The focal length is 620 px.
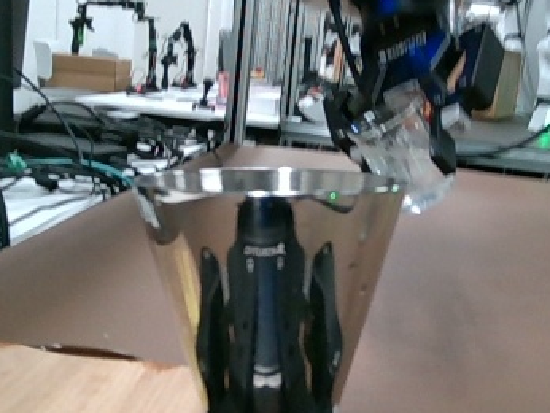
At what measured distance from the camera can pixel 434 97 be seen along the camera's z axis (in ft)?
1.40

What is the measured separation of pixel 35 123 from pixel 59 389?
2.815 ft

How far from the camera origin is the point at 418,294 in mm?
597

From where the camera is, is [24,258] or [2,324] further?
[24,258]

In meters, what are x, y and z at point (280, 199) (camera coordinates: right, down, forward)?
(0.001, -0.001, 0.099)

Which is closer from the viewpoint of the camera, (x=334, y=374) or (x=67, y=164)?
(x=334, y=374)

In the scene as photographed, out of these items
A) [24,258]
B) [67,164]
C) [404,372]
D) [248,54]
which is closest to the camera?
[404,372]

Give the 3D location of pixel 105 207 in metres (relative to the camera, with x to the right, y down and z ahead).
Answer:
(-0.214, 0.000, 0.805)

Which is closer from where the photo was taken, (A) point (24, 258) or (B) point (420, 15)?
(B) point (420, 15)

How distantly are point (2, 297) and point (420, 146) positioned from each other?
0.35 metres

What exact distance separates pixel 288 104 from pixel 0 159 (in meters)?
1.29

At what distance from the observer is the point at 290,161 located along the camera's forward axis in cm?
125.1

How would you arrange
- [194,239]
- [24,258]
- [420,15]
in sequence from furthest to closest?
[24,258]
[420,15]
[194,239]

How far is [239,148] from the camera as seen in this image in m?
1.34

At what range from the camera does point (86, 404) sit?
13.73 inches

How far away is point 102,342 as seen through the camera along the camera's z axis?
1.488ft

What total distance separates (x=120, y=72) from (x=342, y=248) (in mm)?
2650

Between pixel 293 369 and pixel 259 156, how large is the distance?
45.80 inches

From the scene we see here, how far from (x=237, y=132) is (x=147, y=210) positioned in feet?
4.23

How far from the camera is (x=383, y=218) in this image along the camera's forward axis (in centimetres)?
11.1

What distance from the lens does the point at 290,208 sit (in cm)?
10.0

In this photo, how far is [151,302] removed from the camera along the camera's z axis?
529 millimetres

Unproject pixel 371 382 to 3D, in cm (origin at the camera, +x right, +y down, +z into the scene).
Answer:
(6.7, 12.1, 42.9)
